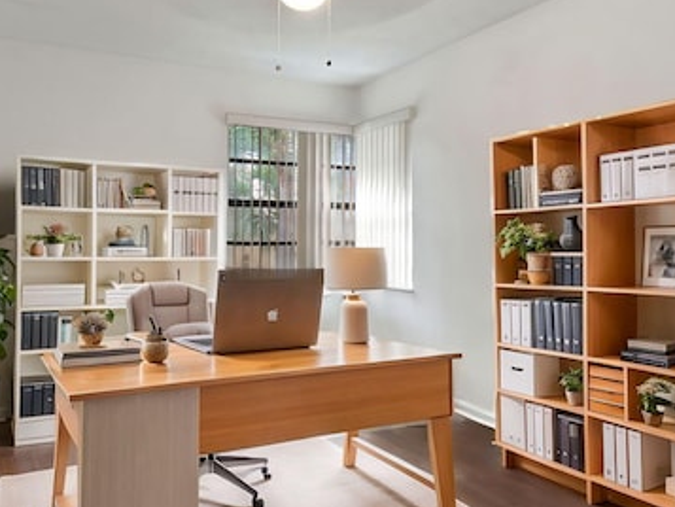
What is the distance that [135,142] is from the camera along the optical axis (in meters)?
4.65

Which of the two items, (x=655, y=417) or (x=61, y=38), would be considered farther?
(x=61, y=38)

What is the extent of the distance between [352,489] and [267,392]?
1.16 metres

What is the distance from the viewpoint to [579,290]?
10.6 ft

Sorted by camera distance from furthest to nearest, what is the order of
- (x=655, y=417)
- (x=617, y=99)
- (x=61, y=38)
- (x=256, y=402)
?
(x=61, y=38) > (x=617, y=99) > (x=655, y=417) > (x=256, y=402)

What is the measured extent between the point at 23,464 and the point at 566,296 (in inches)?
128

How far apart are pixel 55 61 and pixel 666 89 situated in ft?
12.9

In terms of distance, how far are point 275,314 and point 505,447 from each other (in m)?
1.80

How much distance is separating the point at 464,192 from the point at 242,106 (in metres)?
2.00

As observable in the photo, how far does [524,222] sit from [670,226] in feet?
2.69

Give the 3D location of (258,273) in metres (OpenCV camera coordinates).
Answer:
(-0.33, 0.08, 2.44)

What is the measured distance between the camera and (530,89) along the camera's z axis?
397 centimetres

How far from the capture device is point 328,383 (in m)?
2.41

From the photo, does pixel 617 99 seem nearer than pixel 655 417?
No

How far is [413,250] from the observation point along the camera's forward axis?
4997 millimetres

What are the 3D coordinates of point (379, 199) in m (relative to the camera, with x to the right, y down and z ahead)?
(0.34, -0.47, 5.39)

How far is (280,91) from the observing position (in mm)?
5351

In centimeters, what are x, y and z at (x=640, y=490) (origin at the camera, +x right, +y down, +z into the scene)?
(136, 108, 294)

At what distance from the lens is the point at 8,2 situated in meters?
3.52

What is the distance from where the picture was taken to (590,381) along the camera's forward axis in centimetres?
317

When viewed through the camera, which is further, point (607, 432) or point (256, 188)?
point (256, 188)

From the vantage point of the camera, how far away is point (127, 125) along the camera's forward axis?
4.61 m

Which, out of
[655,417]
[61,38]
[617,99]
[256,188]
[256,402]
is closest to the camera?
[256,402]
